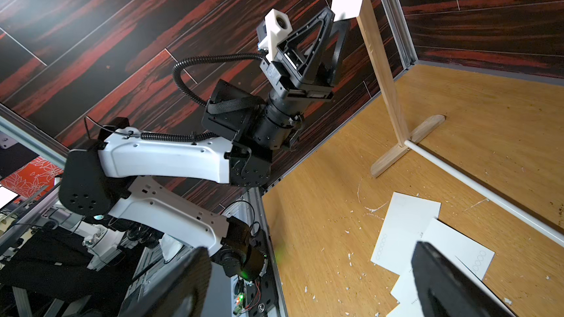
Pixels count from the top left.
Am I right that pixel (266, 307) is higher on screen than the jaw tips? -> No.
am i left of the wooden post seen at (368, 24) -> Yes.
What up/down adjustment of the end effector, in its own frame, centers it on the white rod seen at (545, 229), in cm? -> Down: 16.9 cm.
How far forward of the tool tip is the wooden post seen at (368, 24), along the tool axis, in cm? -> 32.7 cm.
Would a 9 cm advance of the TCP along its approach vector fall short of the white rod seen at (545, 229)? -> Yes.
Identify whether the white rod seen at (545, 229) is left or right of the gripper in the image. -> Right.
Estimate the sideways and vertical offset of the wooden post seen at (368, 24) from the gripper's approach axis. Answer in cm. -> Right: 9.4 cm / up: 7.3 cm.
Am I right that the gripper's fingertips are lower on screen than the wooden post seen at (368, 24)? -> Yes.
